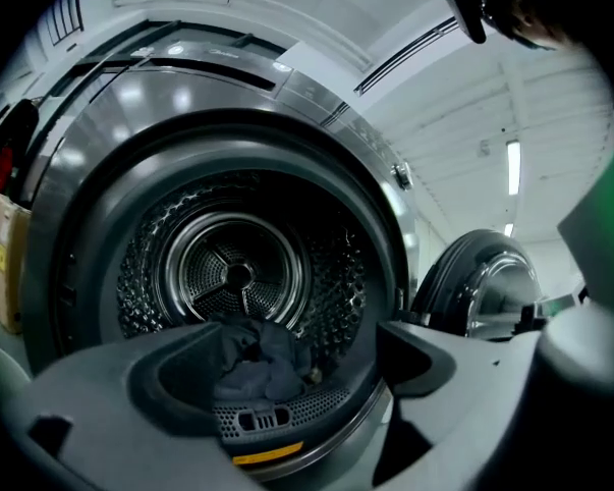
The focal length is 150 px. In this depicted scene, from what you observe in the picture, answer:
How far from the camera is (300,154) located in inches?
6.45

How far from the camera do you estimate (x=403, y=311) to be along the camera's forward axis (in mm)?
232

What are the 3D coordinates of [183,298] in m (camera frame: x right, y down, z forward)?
(-0.421, 0.182, 0.423)

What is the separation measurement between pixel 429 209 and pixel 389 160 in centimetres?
361.5

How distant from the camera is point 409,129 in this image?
1.59 metres

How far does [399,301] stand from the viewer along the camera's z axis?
243 millimetres

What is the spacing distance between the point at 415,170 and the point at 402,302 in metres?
3.00

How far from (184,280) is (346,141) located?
0.60m

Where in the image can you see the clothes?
(253, 361)

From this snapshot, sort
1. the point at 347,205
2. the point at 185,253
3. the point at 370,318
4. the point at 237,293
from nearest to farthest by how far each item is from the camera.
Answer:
the point at 347,205 → the point at 370,318 → the point at 185,253 → the point at 237,293

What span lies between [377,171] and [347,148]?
6.6 centimetres

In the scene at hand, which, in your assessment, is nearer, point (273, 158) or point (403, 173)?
point (273, 158)

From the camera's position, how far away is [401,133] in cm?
169.9

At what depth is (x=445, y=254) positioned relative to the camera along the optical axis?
243 millimetres

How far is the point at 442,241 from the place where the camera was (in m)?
3.67

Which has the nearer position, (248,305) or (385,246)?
(385,246)

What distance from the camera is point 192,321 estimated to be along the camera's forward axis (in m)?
0.42

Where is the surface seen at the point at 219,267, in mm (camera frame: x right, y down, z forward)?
(-316, 78, 506)
